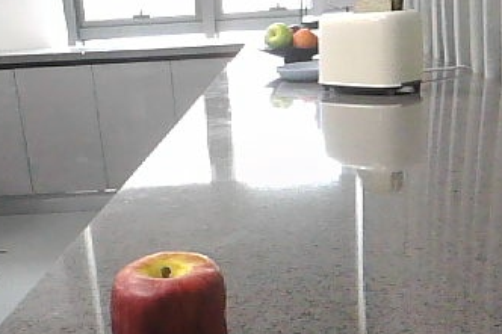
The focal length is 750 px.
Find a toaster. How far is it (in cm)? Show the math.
Location: (371, 47)
Opposite edges: (319, 52), (420, 48)
Size in the image = sqrt((420 - 319)**2 + (52 - 48)**2) = 101 px
Real size ~ 23.2 cm
Depth = focal length * real size / size in the image = 750 * 23.2 / 101 = 172.3 cm
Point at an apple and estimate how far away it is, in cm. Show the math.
Location: (168, 318)
Opposite edges: (110, 321), (225, 317)
Size in the image = sqrt((225 - 110)**2 + (321 - 317)**2) = 115 px
Real size ~ 6.4 cm
Depth = focal length * real size / size in the image = 750 * 6.4 / 115 = 41.7 cm
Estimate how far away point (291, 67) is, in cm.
211.0
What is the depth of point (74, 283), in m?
0.60
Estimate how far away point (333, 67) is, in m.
1.74
